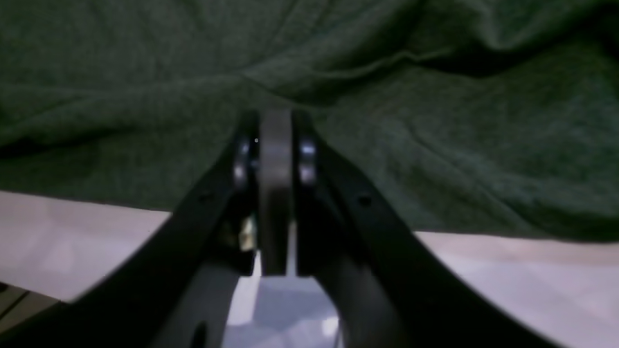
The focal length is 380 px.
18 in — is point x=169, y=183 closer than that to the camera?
yep

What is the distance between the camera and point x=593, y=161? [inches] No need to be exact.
6 in or so.

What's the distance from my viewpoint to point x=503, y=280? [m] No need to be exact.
Close to 0.17 m.

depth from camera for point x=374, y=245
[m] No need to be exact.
0.07 m, roughly.

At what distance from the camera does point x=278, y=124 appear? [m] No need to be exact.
Depth: 0.10 m.

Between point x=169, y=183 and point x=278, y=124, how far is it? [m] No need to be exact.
That's roughly 0.10 m.

